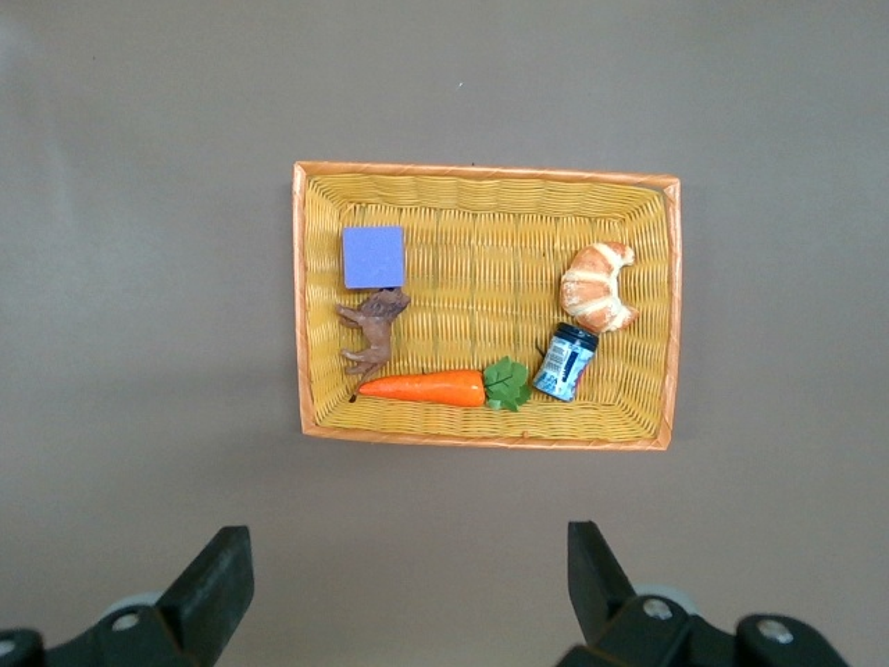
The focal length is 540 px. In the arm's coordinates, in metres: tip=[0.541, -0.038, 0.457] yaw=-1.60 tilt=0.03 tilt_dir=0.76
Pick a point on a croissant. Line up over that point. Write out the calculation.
Croissant: pixel (591, 299)
Where the gripper would land: (444, 351)
Offset right in the picture ≈ 0.156 m
Offset up in the picture ≈ 0.058 m
Picture right, in the arm's axes = (cos(yaw), sin(yaw)) = (cos(-1.60), sin(-1.60)) = (-0.029, -1.000)
Picture up, in the arm's axes = (-sin(yaw), cos(yaw)) = (1.000, -0.029)
Move = offset right × picture right + offset up × picture up = 0.156 × (-0.029, -1.000) + 0.058 × (1.000, -0.029) = (0.053, -0.158) m
New position = tip + move = (0.541, -0.038) + (0.053, -0.158) = (0.594, -0.196) m
Distance to move = √(0.053² + (-0.158)²) = 0.167 m
Already lined up (within 0.02 m)? 0.167 ≥ 0.02, so no
